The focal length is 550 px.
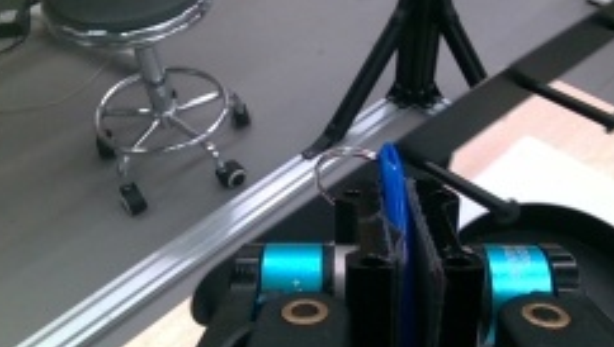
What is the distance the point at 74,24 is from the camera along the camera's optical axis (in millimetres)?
1020

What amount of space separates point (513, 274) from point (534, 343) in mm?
18

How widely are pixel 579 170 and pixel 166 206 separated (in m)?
1.013

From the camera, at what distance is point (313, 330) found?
0.067 meters

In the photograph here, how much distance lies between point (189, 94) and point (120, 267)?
0.536 m

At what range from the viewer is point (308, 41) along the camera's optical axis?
1751mm

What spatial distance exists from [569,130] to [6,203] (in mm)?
1262

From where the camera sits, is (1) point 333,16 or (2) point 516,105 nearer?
(2) point 516,105

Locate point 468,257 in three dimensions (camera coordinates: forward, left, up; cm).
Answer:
(8.0, -2.4, -1.2)

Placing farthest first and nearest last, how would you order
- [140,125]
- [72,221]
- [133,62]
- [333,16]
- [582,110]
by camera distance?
[333,16], [133,62], [140,125], [72,221], [582,110]

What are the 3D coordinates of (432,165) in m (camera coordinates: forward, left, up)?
(0.186, -0.043, 0.002)

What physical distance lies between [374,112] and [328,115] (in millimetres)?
125

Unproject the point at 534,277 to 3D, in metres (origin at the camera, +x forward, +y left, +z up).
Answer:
(0.079, -0.034, -0.015)

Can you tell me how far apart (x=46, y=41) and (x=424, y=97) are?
1.206 meters

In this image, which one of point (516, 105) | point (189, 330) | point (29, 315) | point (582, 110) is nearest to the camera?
point (582, 110)

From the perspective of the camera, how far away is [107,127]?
145.0 centimetres

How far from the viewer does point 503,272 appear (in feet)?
0.264

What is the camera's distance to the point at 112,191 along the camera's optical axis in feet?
4.369

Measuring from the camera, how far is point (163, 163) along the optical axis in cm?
139.0

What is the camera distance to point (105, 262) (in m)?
1.188

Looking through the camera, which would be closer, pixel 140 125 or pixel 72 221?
pixel 72 221

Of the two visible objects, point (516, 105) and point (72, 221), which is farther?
point (72, 221)

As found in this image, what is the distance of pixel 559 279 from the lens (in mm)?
79
